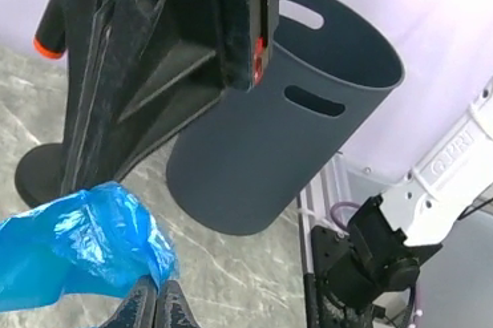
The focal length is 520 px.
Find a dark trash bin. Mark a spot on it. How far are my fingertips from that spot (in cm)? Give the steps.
Where the fingertips would meet: pixel (160, 291), depth ≈ 14.9 cm
Dark trash bin: pixel (243, 160), depth ≈ 54.7 cm
Ahead = object depth − fingertip depth = 54.7 − 14.9 = 39.8 cm
Right of the fingertips ≈ 7.1 cm
Down from the fingertips ≈ -9.0 cm
Total distance = √(ahead² + right² + down²) = √(39.8² + 7.1² + (-9.0)²) = 41.4 cm
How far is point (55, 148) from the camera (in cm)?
60.3
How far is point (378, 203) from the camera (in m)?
0.545
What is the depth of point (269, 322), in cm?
57.9
